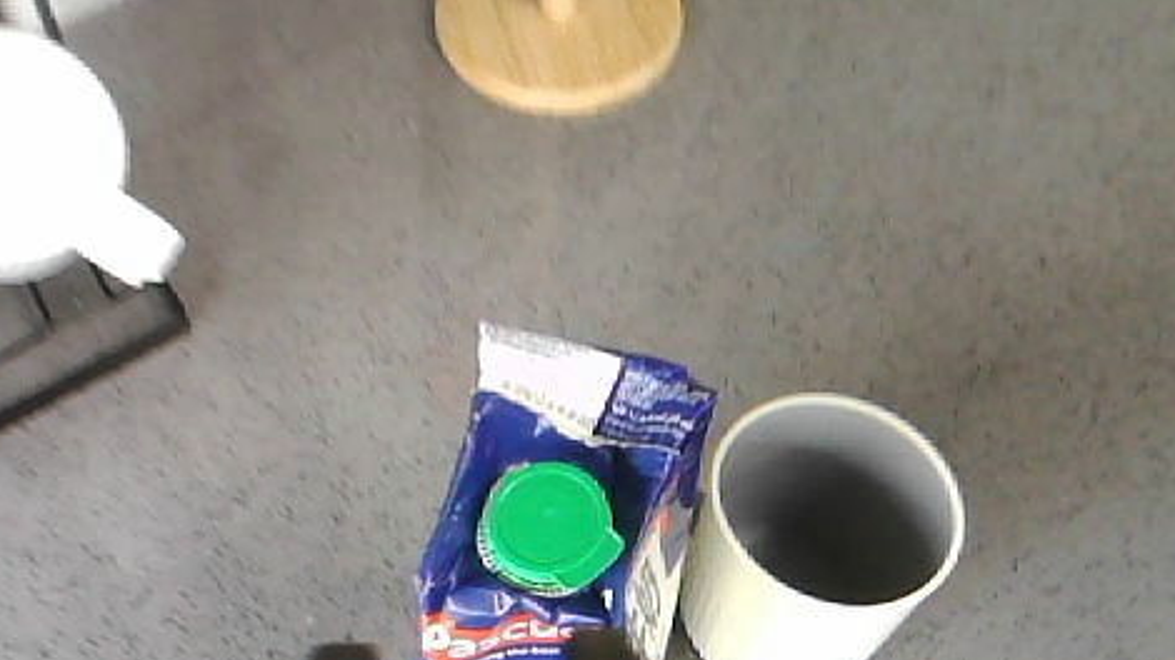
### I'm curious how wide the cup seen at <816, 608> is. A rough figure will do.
3 inches

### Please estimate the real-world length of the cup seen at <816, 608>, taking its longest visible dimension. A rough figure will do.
5 inches

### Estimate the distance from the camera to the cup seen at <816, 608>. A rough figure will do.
16 inches

